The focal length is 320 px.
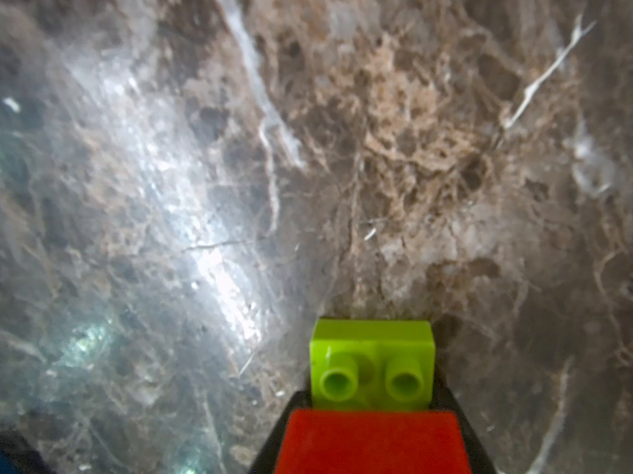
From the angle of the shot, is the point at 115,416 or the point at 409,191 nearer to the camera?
the point at 409,191

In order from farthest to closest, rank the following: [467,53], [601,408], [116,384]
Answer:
1. [116,384]
2. [601,408]
3. [467,53]

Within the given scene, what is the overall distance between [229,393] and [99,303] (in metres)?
0.044

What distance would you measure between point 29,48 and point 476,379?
0.137 meters

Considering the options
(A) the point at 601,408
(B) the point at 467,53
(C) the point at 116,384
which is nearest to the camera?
(B) the point at 467,53

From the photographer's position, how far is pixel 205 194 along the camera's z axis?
3.44 inches

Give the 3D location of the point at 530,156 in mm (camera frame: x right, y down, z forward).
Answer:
(50, -18, 68)

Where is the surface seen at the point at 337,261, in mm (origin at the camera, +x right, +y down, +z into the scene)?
(6, 6, 86)

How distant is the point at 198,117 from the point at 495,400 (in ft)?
0.358

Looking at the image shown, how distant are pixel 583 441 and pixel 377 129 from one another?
0.109 m

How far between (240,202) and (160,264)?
29 millimetres

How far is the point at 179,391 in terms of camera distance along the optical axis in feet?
0.364

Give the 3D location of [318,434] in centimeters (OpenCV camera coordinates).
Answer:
(0.1, 3.7, 6.7)

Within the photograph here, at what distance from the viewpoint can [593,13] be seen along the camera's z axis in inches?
2.24

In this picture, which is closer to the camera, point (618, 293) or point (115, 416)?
point (618, 293)

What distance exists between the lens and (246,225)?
8.8cm

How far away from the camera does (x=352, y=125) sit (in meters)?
0.075

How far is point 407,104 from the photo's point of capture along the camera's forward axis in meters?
0.070

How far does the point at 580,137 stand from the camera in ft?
0.212

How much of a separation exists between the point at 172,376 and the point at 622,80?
0.460ft

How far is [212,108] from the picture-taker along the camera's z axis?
0.080 metres

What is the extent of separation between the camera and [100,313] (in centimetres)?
10.6
